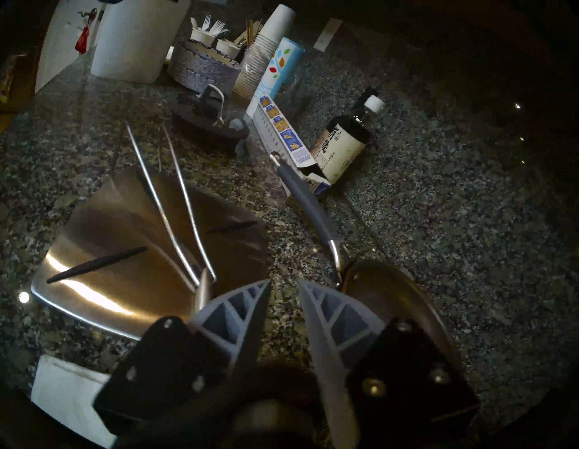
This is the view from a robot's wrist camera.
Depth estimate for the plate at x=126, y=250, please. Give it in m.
0.160 metres.
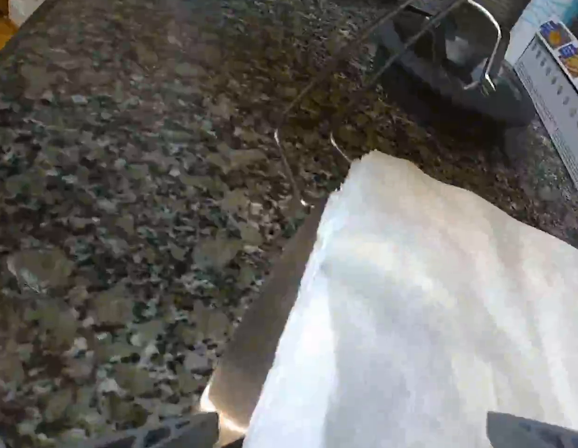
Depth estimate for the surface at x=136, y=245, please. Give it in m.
0.192 metres.
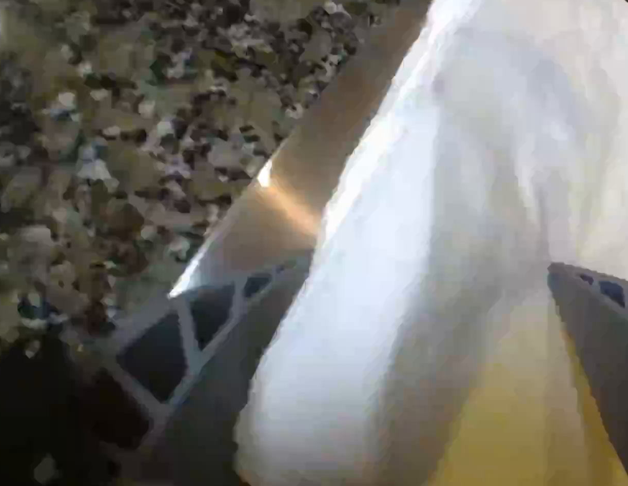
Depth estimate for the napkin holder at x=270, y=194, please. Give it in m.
0.125 metres.
